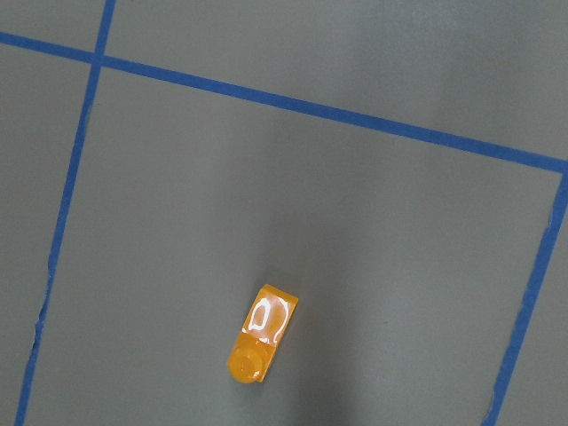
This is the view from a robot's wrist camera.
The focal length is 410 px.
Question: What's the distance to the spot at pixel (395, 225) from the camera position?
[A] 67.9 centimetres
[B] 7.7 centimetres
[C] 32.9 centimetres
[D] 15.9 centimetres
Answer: C

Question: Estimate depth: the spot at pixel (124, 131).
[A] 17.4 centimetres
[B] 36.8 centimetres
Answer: B

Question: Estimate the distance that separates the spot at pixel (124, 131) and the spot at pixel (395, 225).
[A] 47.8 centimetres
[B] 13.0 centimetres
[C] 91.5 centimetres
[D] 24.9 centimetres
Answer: D

